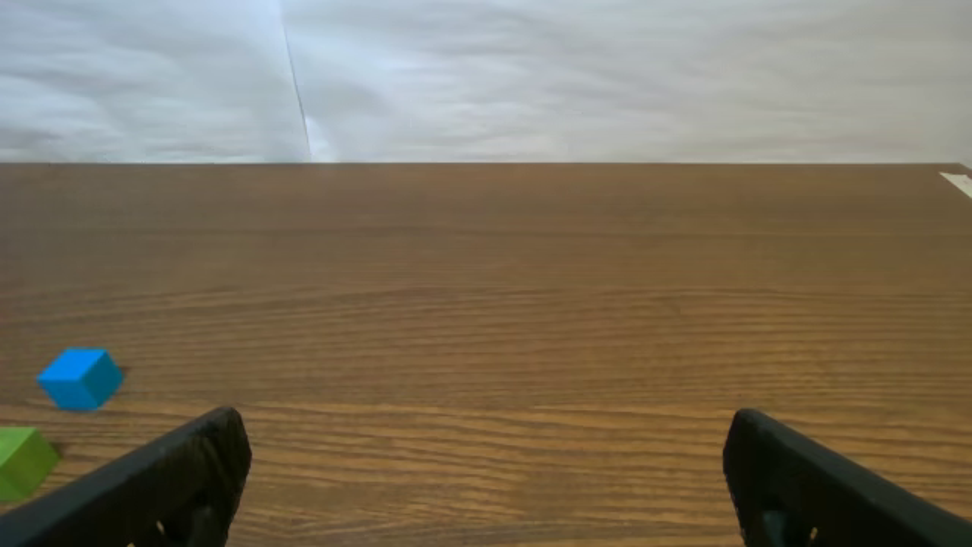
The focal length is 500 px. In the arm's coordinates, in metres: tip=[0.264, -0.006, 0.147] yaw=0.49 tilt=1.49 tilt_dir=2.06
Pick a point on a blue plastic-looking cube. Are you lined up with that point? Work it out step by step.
Blue plastic-looking cube: pixel (79, 379)
Spot straight below the gripper: below the image
Gap right in the image ≈ -0.245 m
Gap up in the image ≈ 0.143 m
Image right, in the arm's axes = (cos(yaw), sin(yaw)) = (cos(0.49), sin(0.49)) = (0.882, 0.471)
Image up, in the arm's axes = (-sin(yaw), cos(yaw)) = (-0.471, 0.882)
Move = gap right × image right + gap up × image up = -0.245 × (0.882, 0.471) + 0.143 × (-0.471, 0.882) = (-0.283, 0.011) m
Goal = tip + move = (0.264, -0.006) + (-0.283, 0.011) = (-0.019, 0.005) m
Distance to move = √((-0.283)² + 0.011²) = 0.283 m
Lined up (within 0.02 m)? 0.283 ≥ 0.02, so no
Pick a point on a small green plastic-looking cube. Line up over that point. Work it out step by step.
Small green plastic-looking cube: pixel (28, 456)
Spot straight below the gripper: below the image
Gap right in the image ≈ -0.238 m
Gap up in the image ≈ 0.093 m
Image right, in the arm's axes = (cos(yaw), sin(yaw)) = (cos(0.49), sin(0.49)) = (0.882, 0.471)
Image up, in the arm's axes = (-sin(yaw), cos(yaw)) = (-0.471, 0.882)
Move = gap right × image right + gap up × image up = -0.238 × (0.882, 0.471) + 0.093 × (-0.471, 0.882) = (-0.254, -0.030) m
Goal = tip + move = (0.264, -0.006) + (-0.254, -0.030) = (0.010, -0.036) m
Distance to move = √((-0.254)² + (-0.030)²) = 0.256 m
Lined up already (within 0.02 m)? 0.256 ≥ 0.02, so no
